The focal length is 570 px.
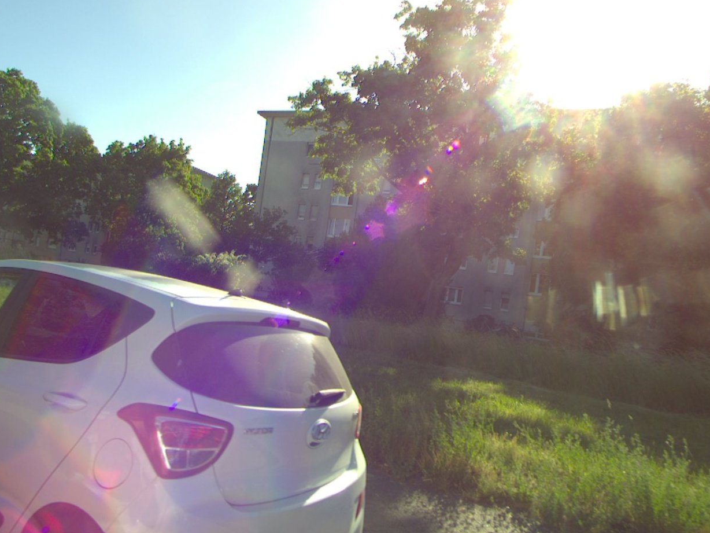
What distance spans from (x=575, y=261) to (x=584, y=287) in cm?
236

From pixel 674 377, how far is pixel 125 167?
161ft

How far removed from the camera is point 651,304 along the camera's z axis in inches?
961

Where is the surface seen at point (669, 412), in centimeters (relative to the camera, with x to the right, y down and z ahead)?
(585, 263, 1109)

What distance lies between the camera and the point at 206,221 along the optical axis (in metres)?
67.6

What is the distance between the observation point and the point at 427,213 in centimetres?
1837

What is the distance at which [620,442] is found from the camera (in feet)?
24.0

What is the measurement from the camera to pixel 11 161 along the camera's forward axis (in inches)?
1748

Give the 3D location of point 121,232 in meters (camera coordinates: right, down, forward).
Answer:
(-22.95, -3.16, 54.52)

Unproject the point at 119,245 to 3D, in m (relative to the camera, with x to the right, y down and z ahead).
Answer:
(-25.66, -2.27, 60.49)

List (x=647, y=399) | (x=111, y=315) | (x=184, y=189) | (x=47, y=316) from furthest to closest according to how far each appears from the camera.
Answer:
(x=184, y=189), (x=647, y=399), (x=47, y=316), (x=111, y=315)

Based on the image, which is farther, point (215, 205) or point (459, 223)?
point (215, 205)

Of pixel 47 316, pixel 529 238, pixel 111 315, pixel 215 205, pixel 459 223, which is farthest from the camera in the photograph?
pixel 215 205

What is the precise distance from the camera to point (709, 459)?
7020 mm

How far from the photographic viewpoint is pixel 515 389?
36.4ft

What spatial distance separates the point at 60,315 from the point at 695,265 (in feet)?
76.9

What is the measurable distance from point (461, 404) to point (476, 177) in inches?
410

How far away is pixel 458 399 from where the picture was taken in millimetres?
8660

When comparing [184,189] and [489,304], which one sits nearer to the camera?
[489,304]

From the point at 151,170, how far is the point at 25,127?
10854 mm

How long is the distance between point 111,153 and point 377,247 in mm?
34689

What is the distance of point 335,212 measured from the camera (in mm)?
49037
